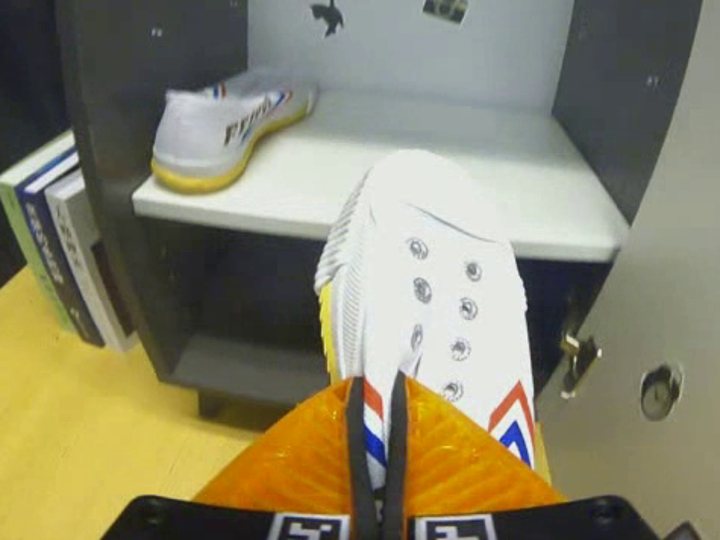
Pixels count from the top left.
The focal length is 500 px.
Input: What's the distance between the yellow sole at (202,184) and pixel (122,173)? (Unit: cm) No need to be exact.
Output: 6
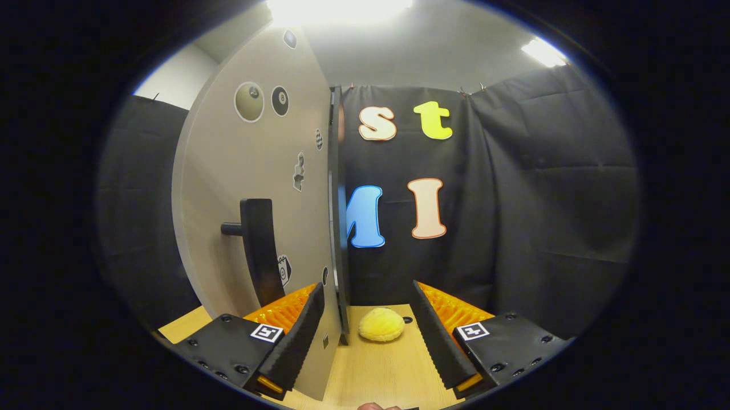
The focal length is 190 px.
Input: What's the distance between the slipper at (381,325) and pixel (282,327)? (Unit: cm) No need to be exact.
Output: 59
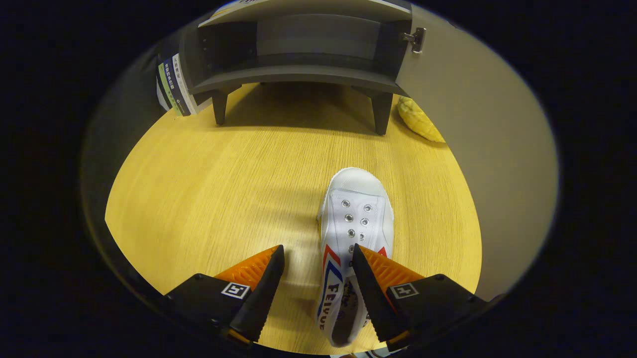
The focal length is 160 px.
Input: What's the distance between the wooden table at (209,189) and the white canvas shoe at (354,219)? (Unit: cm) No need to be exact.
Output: 21
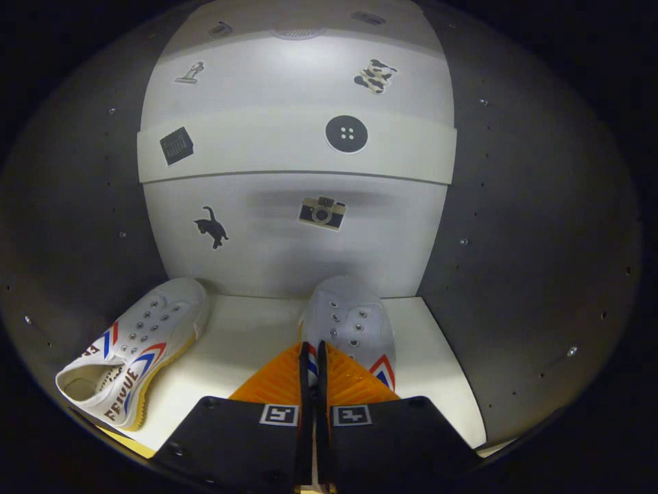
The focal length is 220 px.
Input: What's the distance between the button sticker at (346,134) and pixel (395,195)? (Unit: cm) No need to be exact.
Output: 8
